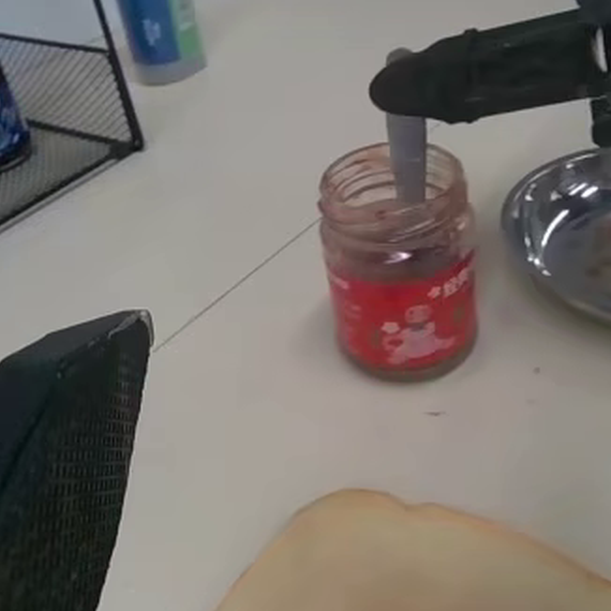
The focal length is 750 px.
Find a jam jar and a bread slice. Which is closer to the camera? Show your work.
Jam jar: pixel (396, 257), depth ≈ 25.2 cm
Bread slice: pixel (385, 604), depth ≈ 21.0 cm
Comparison: 21.0 < 25.2
Closer: bread slice
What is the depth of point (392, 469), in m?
0.259
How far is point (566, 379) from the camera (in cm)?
28.3
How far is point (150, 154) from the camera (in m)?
0.486
